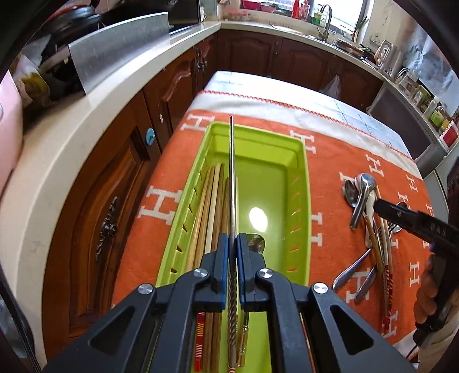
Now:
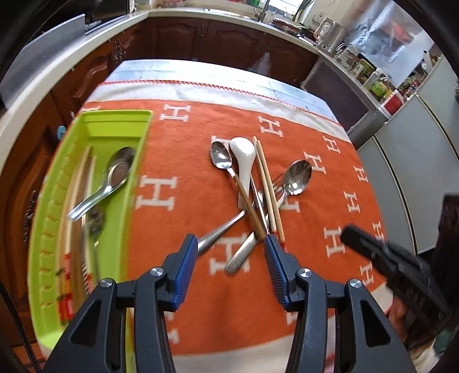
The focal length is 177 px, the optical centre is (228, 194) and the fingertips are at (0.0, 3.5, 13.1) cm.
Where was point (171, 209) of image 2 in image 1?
[321, 245]
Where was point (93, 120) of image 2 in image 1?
[222, 134]
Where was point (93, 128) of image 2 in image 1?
[220, 142]
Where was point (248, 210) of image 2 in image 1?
[373, 247]
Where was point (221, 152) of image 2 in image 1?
[351, 190]
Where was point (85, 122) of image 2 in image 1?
[213, 134]
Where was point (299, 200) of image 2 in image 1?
[398, 238]
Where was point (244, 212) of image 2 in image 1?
[370, 248]
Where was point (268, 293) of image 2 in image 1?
[376, 317]
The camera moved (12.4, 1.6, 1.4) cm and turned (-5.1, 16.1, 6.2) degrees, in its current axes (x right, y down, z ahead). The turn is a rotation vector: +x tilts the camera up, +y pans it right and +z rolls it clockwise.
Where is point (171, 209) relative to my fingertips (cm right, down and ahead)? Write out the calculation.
In image 1: (321, 245)
Lens distortion: too large to triangulate
Depth ≈ 19.6 cm
Right of the camera ≈ -6.5 cm
Down from the camera ≈ 1.7 cm
Offset = (right, down, depth) − fingertips = (-6.5, 1.7, 19.6) − (0.0, 3.5, 13.1) = (-6.5, -1.8, 6.5) cm
If I closed now, would that point be between the fingertips? no
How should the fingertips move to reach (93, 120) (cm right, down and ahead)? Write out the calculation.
In image 1: (222, 134)
Lens distortion: too large to triangulate
Depth ≈ 18.0 cm
Right of the camera ≈ -19.1 cm
Down from the camera ≈ -10.5 cm
Offset = (right, down, depth) − fingertips = (-19.1, -10.5, 18.0) − (0.0, 3.5, 13.1) = (-19.1, -14.0, 4.9) cm
If I closed now, would that point be between the fingertips? no
